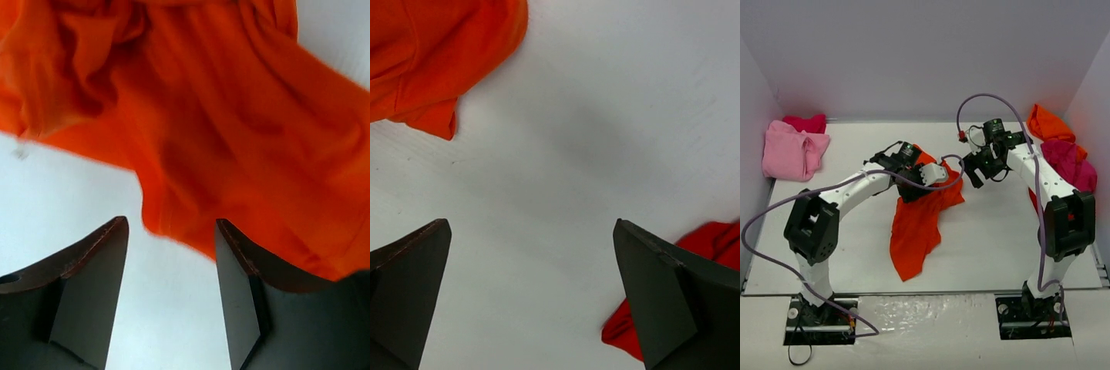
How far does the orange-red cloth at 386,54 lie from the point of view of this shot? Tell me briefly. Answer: 17.6 cm from the camera.
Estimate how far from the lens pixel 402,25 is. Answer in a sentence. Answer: The depth is 17.4 cm.
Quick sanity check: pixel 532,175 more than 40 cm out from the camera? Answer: No.
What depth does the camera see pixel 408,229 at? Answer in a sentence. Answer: Pixel 408,229 sits about 26.7 cm away.
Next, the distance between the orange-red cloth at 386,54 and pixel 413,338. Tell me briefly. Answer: 16.2 cm or so.
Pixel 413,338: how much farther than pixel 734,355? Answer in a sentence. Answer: Depth difference is 3.6 cm.
